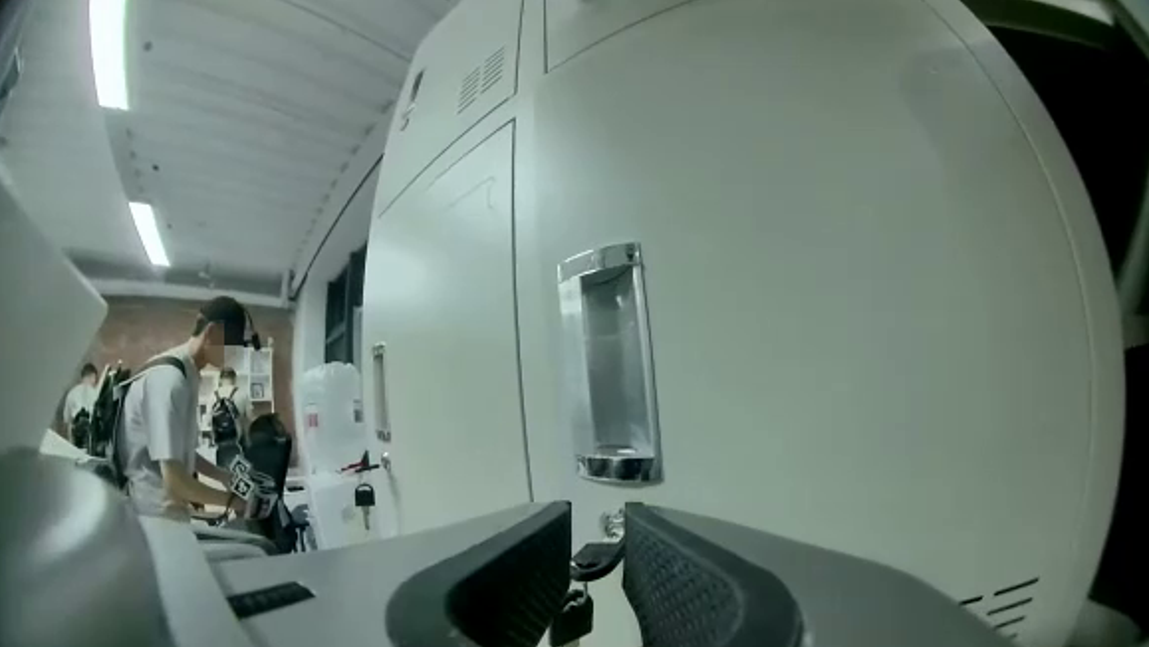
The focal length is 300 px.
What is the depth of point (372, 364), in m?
0.301
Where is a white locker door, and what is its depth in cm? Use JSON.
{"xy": [812, 290], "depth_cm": 9.9}
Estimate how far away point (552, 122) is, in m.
0.170
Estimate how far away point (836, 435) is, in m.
0.093
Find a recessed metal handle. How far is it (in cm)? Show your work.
Location: (612, 366)
Edge pixels: (595, 250), (618, 481)
Span in the image = sqrt((618 - 595)^2 + (481 - 250)^2) = 232 px
Real span: about 11.6 cm
Depth = focal length * real span / span in the image = 300 * 11.6 / 232 = 15.0 cm
